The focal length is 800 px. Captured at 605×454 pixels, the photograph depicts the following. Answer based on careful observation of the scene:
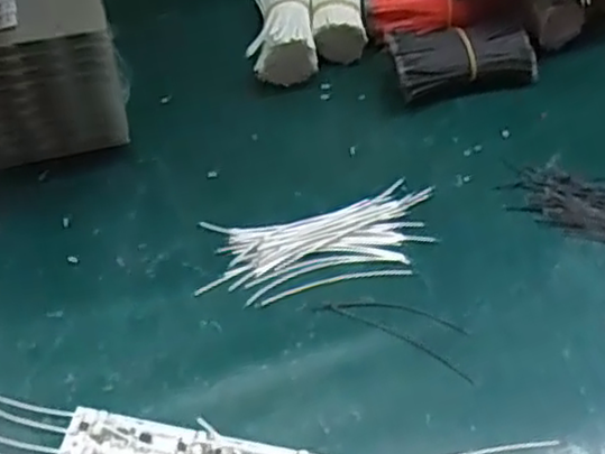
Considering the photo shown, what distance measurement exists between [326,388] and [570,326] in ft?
0.418

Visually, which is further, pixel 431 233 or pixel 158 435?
pixel 431 233

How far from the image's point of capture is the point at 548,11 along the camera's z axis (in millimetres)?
506

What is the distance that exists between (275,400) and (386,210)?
12.7cm

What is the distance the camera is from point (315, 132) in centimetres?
48.1

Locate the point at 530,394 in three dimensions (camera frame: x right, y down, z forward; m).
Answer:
(0.107, 0.079, 0.377)

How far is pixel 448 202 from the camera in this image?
1.471 ft

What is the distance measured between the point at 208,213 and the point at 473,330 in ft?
0.507

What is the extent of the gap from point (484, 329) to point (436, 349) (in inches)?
1.10

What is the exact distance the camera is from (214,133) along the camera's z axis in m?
0.479

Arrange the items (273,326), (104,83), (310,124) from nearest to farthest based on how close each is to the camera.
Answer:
(273,326)
(104,83)
(310,124)

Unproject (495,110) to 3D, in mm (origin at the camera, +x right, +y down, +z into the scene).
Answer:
(120, -72, 496)

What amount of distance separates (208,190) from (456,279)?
5.74 inches

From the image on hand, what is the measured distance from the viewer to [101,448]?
13.83 inches

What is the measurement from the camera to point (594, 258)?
1.402ft

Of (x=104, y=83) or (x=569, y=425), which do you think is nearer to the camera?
(x=569, y=425)

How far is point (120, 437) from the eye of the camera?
355 millimetres

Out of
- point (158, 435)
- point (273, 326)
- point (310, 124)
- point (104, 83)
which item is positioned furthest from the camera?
point (310, 124)

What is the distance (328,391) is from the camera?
375 millimetres

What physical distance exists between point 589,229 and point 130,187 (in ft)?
0.837

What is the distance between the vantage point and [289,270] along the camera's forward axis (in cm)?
41.3

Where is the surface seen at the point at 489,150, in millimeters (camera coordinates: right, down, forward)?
(111, -45, 474)
